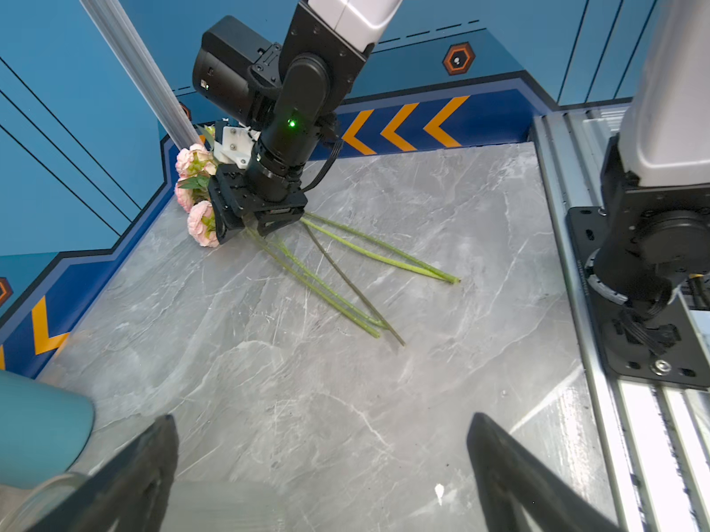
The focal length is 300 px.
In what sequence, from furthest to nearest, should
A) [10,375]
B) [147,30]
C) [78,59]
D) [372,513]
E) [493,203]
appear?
[147,30]
[78,59]
[493,203]
[10,375]
[372,513]

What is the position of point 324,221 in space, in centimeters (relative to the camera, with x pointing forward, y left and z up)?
(48.9, 5.3, 6.8)

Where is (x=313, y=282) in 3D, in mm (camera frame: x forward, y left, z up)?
(424, 63, -22)

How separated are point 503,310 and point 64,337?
2.282 ft

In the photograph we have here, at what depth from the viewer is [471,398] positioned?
30.8 cm

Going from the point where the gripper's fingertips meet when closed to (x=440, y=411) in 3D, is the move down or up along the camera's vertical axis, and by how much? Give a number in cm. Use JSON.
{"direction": "down", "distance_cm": 8.4}

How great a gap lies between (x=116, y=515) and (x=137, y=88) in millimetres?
782

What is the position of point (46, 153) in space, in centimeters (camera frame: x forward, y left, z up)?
(44.2, 51.6, 17.6)

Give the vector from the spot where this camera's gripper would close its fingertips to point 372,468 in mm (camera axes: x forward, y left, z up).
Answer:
(192, -25, -128)

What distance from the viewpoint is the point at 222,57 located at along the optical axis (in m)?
0.248

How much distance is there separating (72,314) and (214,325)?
31.9 cm

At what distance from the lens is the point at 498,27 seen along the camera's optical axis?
0.455 metres

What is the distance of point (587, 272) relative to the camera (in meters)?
0.348

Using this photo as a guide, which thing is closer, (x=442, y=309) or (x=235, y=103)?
(x=235, y=103)

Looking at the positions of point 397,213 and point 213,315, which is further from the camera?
point 397,213

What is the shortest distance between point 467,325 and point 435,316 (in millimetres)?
34

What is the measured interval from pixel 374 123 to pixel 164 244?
468mm

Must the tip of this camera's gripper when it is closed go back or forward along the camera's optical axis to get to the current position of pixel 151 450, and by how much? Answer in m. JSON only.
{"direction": "back", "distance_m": 0.020}

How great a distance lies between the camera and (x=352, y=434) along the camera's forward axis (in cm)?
30.4

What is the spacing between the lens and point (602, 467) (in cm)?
26.6

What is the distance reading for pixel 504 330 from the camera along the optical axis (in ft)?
1.114

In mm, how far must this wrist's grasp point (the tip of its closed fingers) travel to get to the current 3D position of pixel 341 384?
252

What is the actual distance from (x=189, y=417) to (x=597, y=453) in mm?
403

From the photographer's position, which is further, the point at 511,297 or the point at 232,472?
the point at 511,297

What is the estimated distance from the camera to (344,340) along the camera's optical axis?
0.365 meters

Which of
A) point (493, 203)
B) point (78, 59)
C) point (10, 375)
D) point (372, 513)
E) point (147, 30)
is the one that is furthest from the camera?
point (147, 30)

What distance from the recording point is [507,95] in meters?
0.521
